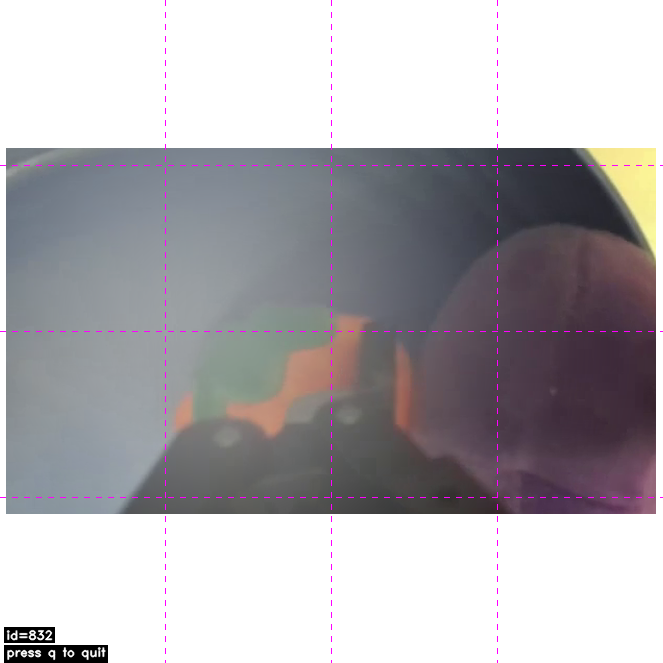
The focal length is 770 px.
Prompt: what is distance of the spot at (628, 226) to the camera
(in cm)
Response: 18.4

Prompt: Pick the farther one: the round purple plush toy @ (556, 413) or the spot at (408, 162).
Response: spot at (408, 162)

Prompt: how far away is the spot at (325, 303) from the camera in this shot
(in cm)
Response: 20.2

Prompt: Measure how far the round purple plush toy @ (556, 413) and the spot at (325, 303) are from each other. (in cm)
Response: 7.1

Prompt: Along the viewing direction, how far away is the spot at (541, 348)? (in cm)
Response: 15.5

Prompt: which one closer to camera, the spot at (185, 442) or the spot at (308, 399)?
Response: spot at (185, 442)

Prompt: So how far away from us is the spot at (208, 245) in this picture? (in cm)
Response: 19.3

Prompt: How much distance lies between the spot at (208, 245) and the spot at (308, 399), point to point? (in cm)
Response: 6.0

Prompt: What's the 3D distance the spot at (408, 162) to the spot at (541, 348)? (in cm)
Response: 6.4

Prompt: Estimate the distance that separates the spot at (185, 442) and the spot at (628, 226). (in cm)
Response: 12.4

